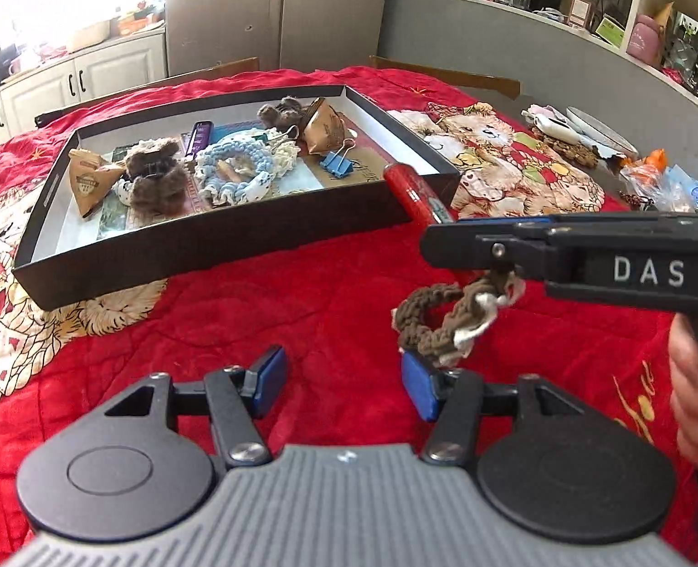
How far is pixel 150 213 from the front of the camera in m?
0.214

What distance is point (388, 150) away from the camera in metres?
0.308

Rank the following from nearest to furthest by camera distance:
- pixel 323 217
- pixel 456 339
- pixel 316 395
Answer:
pixel 456 339
pixel 316 395
pixel 323 217

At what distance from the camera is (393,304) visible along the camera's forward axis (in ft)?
0.648

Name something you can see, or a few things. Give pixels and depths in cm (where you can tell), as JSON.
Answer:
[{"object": "purple tube", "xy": [201, 136], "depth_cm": 27.3}, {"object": "blue binder clip", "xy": [338, 163], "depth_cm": 26.9}, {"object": "red quilt", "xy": [283, 320], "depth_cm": 18.1}, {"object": "light blue crocheted ring", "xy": [233, 161]}]

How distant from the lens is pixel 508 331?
0.631 ft

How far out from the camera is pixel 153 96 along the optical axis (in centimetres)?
37.1

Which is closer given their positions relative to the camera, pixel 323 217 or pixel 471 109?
pixel 323 217

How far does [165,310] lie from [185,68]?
4.130 feet

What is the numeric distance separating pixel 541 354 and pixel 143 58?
5.707 ft

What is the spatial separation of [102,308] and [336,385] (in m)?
0.146

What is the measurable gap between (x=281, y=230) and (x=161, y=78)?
1588mm

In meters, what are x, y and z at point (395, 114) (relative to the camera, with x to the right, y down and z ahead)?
(0.059, -0.215, 0.391)

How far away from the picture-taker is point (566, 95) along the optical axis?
28.51 inches

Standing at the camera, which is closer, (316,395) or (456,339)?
(456,339)

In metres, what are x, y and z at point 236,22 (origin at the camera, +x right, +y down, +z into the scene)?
(-0.418, -0.963, 0.928)

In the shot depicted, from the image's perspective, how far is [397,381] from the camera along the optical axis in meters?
0.164

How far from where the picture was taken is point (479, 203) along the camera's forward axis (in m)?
0.283
